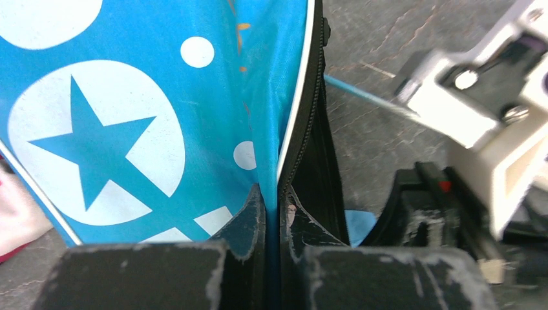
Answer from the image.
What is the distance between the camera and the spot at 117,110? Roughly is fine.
about 7 inches
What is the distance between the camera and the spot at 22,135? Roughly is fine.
about 7 inches
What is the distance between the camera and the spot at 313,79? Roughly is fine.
about 5 inches
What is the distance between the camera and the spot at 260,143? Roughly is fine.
about 5 inches
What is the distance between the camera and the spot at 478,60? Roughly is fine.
about 4 inches
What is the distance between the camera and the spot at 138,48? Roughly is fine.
about 7 inches
